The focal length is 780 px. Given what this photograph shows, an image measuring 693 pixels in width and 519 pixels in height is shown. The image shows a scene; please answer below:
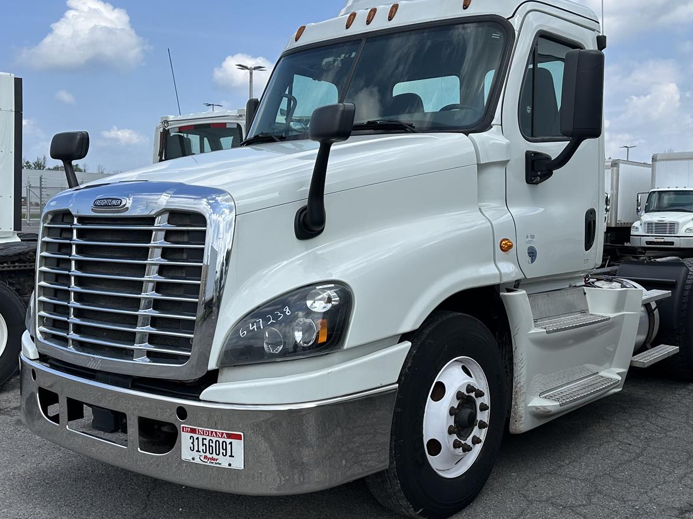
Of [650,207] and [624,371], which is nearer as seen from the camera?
[624,371]

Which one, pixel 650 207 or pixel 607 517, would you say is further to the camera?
pixel 650 207

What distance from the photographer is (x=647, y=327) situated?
6342 millimetres

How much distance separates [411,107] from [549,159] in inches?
34.2

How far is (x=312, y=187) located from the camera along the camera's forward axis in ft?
11.1

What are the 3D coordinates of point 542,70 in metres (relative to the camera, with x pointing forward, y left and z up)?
(4.57, -1.17, 1.13)

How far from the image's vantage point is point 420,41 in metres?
4.54

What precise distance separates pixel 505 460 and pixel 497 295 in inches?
45.9

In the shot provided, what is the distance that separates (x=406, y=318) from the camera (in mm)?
3501

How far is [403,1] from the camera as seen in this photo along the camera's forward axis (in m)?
4.77

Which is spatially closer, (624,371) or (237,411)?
(237,411)

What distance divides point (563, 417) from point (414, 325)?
268cm

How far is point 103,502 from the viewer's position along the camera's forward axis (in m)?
4.28

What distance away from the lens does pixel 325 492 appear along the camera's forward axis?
433 centimetres

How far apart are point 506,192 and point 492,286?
0.54 metres

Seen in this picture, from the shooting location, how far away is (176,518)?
13.3ft

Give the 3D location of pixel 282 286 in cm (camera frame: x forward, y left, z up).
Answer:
(328, 26, -11)

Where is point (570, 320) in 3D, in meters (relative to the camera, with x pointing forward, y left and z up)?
(4.78, -1.40, -0.38)

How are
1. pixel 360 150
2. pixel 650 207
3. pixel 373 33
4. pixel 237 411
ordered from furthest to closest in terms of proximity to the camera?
pixel 650 207 > pixel 373 33 > pixel 360 150 > pixel 237 411

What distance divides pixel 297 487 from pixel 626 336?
2.99 m

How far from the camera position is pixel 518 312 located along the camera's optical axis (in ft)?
14.0

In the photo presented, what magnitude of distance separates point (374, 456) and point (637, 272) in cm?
459

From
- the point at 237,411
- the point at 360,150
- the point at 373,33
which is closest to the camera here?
the point at 237,411
